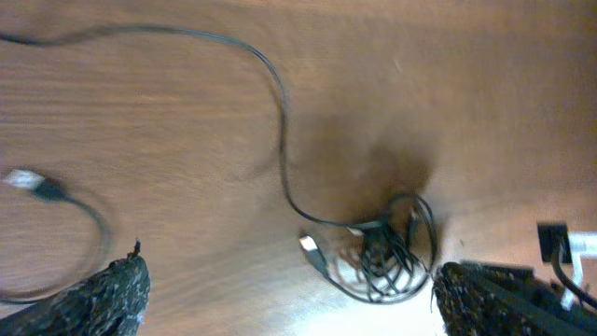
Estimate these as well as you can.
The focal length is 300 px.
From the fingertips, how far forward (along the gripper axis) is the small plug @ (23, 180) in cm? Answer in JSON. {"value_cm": 12.2}
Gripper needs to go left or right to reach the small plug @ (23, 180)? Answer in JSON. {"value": "left"}
